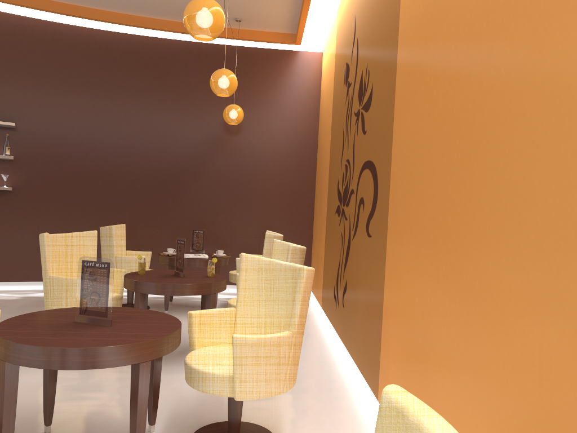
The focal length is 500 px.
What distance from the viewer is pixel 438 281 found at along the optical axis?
7.42 ft

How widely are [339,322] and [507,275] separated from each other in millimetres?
3376

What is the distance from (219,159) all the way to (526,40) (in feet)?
20.9

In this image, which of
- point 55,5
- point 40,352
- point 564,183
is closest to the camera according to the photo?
point 564,183

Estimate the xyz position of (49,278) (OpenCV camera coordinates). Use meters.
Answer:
(-1.93, 0.50, 4.04)

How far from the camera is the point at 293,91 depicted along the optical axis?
779 centimetres

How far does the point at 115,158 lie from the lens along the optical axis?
24.3 ft

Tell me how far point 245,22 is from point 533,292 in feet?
21.9

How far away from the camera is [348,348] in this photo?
171 inches

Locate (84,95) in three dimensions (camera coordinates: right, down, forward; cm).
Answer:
(-297, -176, 726)

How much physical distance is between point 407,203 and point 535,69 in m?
1.33

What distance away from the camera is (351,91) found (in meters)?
4.93

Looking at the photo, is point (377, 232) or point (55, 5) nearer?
point (377, 232)

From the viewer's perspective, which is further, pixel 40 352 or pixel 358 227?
pixel 358 227

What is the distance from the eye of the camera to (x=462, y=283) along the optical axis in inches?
78.7

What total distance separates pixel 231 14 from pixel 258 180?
2413 millimetres

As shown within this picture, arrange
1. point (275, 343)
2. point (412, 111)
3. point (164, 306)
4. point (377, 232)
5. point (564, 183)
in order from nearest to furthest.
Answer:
point (564, 183) < point (275, 343) < point (412, 111) < point (377, 232) < point (164, 306)

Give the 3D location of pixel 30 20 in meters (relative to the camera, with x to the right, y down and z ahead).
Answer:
(-3.60, -2.73, 6.97)

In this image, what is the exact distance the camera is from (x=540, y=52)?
1514 mm

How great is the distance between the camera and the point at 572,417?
1270 millimetres

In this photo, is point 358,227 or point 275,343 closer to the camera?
point 275,343

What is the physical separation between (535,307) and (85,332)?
1914 millimetres

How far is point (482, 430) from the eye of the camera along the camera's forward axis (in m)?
1.75
